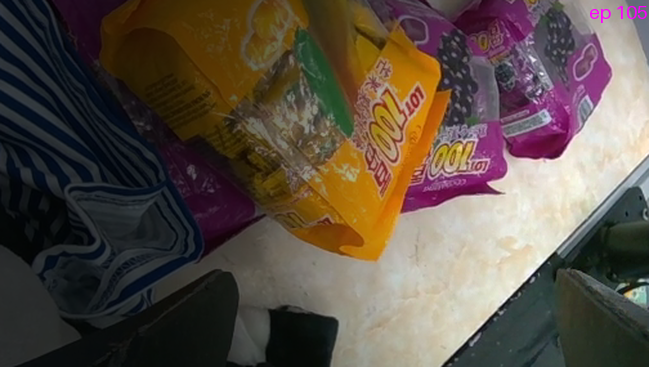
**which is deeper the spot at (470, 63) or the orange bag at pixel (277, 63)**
the spot at (470, 63)

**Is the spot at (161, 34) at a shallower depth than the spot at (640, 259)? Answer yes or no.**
yes

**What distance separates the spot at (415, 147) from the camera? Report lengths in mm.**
332 millimeters

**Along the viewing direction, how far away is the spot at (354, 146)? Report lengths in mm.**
283 millimeters

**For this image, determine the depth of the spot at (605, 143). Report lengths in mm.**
615 millimeters

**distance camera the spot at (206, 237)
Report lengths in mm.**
302 millimeters

